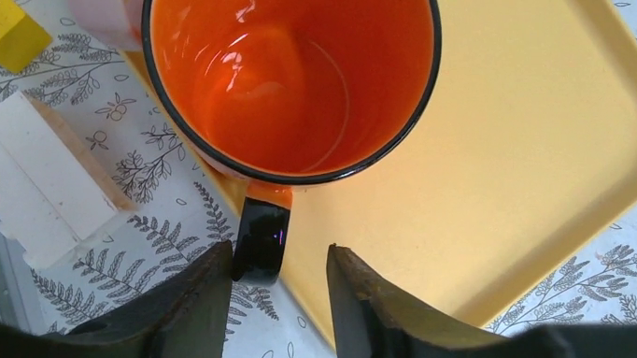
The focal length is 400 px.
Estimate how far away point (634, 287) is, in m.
0.220
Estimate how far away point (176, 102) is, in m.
0.116
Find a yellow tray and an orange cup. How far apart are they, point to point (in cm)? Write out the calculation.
Yellow tray: at (539, 146), depth ≈ 21.3 cm
Orange cup: at (294, 59), depth ≈ 19.5 cm
Difference in the image plane ≈ 13.7 cm
Depth difference = 21.3 - 19.5 = 1.8 cm
Distance = √(difference in the image plane² + depth difference²) = √(13.7² + 1.8²) = 13.8 cm
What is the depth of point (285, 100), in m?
0.198
